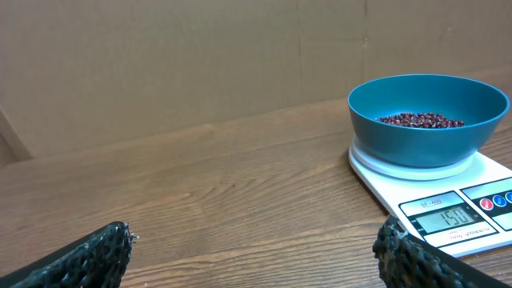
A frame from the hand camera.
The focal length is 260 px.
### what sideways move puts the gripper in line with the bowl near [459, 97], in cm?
27.2 cm right

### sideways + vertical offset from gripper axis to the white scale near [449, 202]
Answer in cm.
20.7 cm right / 10.5 cm down

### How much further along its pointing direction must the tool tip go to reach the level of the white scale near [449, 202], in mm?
152 mm

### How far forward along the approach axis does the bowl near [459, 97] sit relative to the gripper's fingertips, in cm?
26.9 cm

